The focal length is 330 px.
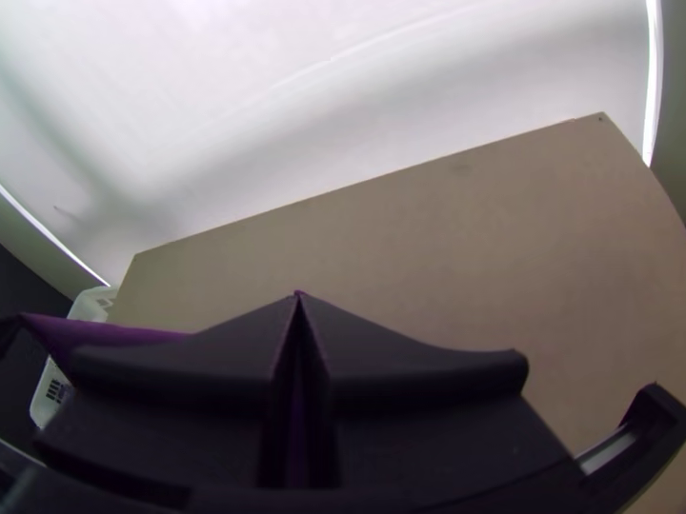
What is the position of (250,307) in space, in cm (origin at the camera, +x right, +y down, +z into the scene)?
(-15.2, 8.7, 52.6)

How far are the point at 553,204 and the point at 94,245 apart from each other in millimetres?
1246

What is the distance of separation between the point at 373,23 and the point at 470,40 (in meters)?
0.16

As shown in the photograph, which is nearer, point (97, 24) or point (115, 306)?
point (97, 24)

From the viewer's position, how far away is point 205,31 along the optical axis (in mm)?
397

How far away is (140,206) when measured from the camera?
731 millimetres

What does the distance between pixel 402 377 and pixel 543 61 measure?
2.048 feet

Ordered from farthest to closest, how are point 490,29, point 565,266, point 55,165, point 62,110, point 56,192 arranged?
1. point 56,192
2. point 55,165
3. point 62,110
4. point 490,29
5. point 565,266

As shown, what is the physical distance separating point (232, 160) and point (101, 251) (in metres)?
0.71

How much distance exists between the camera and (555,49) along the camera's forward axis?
395 mm

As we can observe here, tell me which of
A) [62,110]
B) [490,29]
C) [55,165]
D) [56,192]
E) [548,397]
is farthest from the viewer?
[56,192]

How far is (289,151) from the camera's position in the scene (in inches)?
23.77

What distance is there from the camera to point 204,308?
22.66 inches

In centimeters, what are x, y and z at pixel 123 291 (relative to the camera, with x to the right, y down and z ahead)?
(-60.4, 11.5, 76.2)

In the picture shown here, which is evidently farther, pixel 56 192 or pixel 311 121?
pixel 56 192

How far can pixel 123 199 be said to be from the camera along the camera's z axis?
70.9 cm

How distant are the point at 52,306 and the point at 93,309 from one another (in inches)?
26.21

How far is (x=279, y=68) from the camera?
1.521ft

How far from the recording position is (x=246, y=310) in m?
0.53

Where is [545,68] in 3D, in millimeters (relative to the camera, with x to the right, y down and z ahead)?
(378, -316, 429)

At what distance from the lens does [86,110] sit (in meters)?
0.48

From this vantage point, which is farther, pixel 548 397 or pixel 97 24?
pixel 97 24

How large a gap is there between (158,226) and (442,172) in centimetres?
72.8
